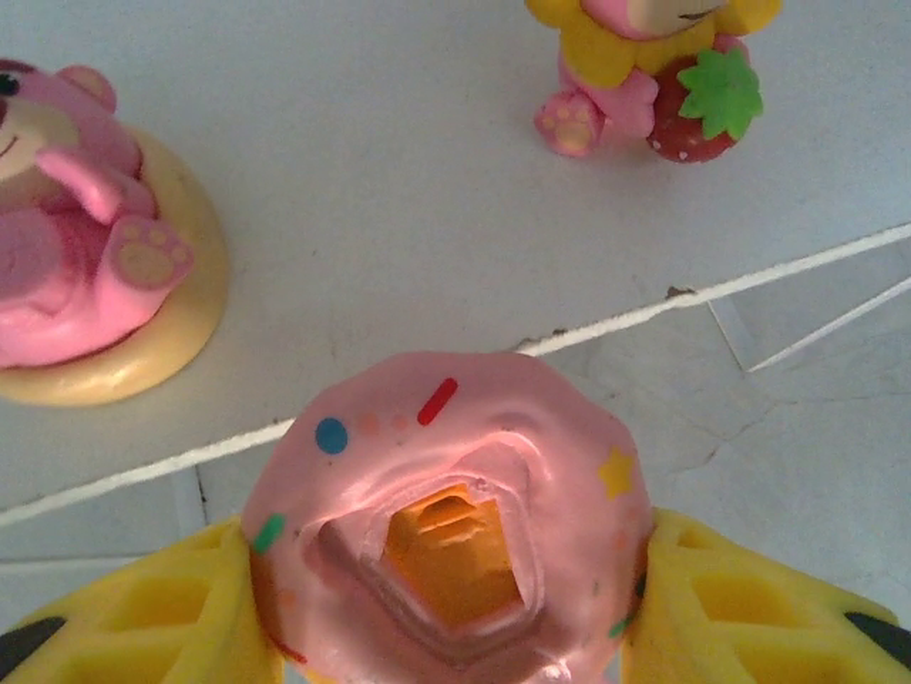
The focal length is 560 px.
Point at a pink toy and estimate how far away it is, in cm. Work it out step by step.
Position in the image: (447, 519)
Edges: (242, 518), (651, 518)
Size in pixels = 651 − 242 = 409 px
Actual size ≈ 5.7 cm
Distance = focal length × actual size ÷ size in pixels = 560 × 5.7 ÷ 409 = 7.8 cm
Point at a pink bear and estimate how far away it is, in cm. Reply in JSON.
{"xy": [90, 260], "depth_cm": 9.1}
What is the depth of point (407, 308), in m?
0.119
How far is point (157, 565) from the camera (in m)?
0.072
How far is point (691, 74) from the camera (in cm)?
10.4
